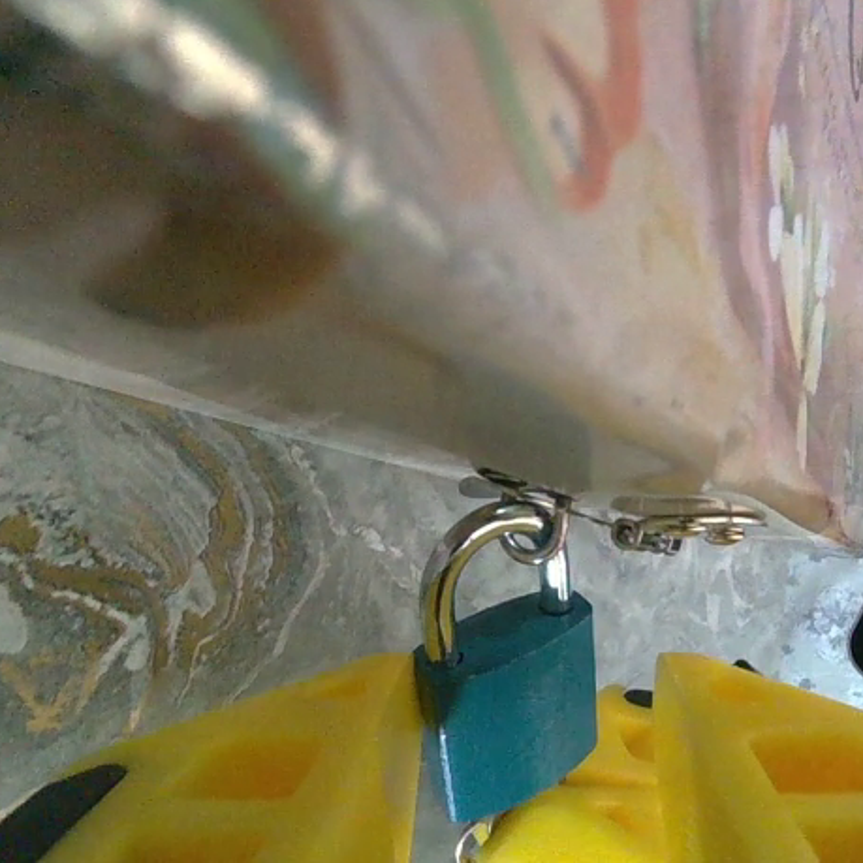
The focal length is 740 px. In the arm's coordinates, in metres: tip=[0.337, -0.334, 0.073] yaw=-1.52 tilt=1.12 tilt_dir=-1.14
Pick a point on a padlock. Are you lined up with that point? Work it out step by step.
Padlock: at (506, 675)
Where the gripper would land, going straight down: (519, 685)
Gap right in the image ≈ -0.005 m
Gap up in the image ≈ 0.003 m
Image right, in the arm's axes = (cos(yaw), sin(yaw)) = (cos(-1.52), sin(-1.52)) = (0.051, -0.999)
Image up, in the arm's axes = (-sin(yaw), cos(yaw)) = (0.999, 0.051)
Move = gap right × image right + gap up × image up = -0.005 × (0.051, -0.999) + 0.003 × (0.999, 0.051) = (0.003, 0.005) m
New position = tip + move = (0.337, -0.334) + (0.003, 0.005) = (0.340, -0.329) m
Distance to move = √(0.003² + 0.005²) = 0.006 m
Lined up (within 0.02 m)? 0.006 < 0.02, so yes
